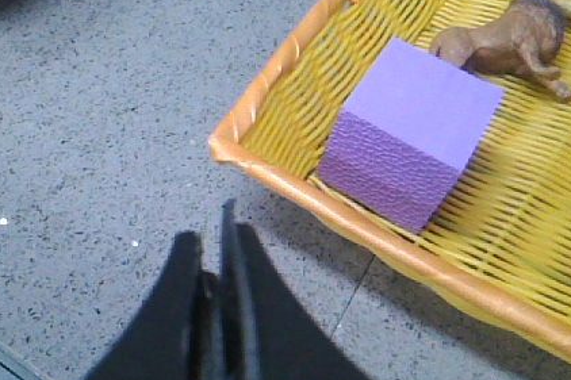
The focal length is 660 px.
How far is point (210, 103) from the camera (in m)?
0.41
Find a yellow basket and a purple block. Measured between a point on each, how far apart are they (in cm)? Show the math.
Yellow basket: pixel (531, 248), depth ≈ 33.7 cm
Purple block: pixel (407, 130), depth ≈ 30.3 cm
Gap in the image plane ≈ 9.4 cm
Depth gap = 33.7 − 30.3 = 3.4 cm
Distance = √(gap in the image plane² + depth gap²) = √(9.4² + 3.4²) = 10.0 cm
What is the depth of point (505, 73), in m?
0.41
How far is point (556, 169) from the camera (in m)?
0.37
